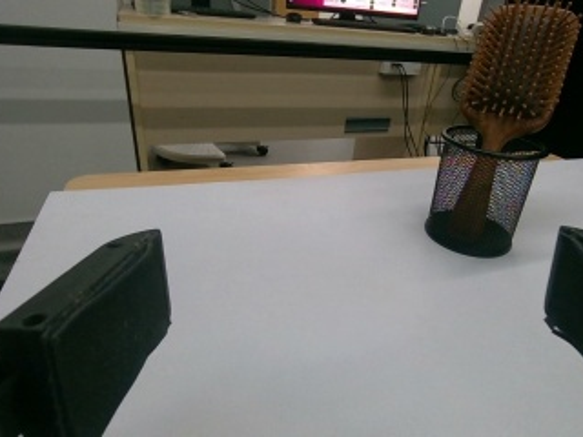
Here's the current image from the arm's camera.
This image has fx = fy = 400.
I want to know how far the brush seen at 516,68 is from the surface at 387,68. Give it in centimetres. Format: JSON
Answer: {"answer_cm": 128.0}
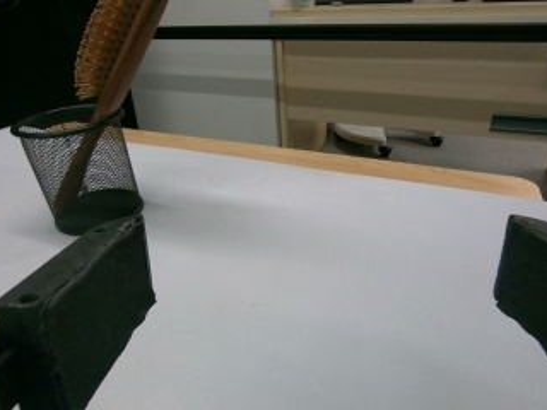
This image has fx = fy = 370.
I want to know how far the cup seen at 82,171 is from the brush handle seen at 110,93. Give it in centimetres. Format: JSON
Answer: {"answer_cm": 7.1}
